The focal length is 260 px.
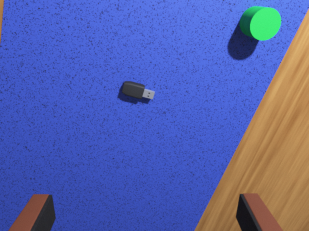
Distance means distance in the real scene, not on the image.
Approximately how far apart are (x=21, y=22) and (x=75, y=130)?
0.409ft

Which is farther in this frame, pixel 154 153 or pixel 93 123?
pixel 154 153

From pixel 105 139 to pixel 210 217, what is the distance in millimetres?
195

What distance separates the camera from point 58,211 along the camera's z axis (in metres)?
0.355

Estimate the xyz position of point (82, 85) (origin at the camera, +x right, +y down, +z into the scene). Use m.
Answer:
(-0.077, -0.032, 0.284)

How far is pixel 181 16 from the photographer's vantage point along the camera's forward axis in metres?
0.262

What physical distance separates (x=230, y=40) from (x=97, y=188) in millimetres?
241

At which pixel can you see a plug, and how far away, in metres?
(137, 90), 0.280 metres

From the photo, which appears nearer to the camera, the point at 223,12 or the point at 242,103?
the point at 223,12

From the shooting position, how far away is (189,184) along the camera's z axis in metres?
0.353

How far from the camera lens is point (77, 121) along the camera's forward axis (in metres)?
0.301

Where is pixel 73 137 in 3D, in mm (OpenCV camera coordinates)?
(-95, 26, 309)

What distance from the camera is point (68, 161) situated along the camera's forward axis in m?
0.323

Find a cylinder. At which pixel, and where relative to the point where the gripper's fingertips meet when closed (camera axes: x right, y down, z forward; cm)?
(260, 22), offset (10.2, -13.4, 10.2)

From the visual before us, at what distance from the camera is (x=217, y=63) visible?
28.5 cm

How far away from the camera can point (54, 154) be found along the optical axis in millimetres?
317

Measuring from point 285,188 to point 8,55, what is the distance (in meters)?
0.381

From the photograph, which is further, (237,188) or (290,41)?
(237,188)

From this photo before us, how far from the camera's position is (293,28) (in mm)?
275
